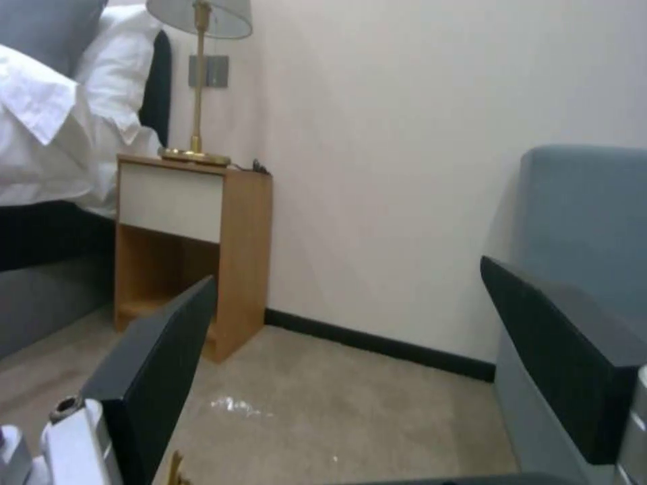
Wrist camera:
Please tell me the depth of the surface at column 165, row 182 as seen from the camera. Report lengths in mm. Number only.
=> 981
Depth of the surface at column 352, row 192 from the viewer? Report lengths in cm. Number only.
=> 117.2
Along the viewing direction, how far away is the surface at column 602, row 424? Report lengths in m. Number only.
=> 0.077
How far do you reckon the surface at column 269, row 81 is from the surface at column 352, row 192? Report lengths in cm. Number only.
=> 44.2
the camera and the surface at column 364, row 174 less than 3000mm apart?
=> Yes
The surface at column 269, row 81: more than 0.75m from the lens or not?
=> Yes
